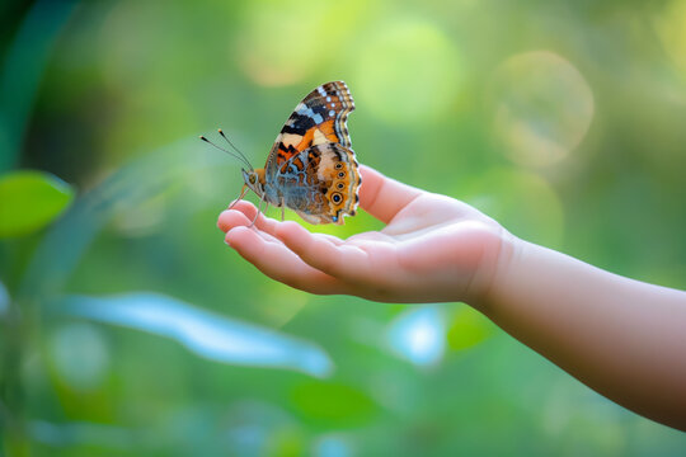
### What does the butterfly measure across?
2.1 inches wide.

